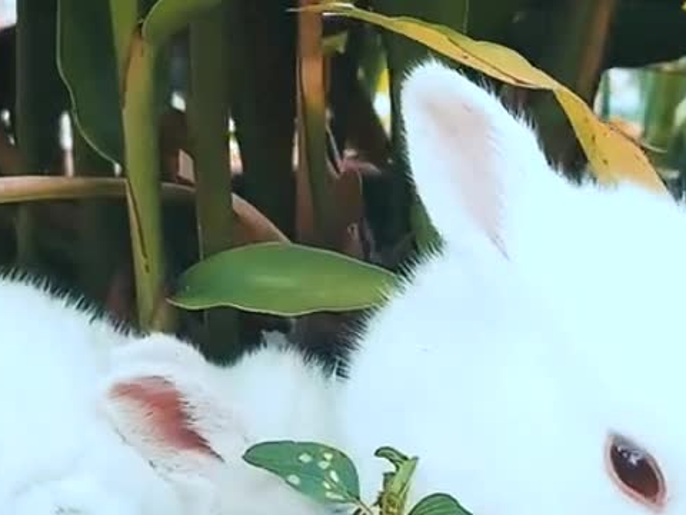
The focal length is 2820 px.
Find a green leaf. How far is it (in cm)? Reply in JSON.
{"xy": [283, 282], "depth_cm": 68.1}
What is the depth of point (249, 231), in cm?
73.7
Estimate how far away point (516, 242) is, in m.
0.650
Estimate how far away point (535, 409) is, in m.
0.622
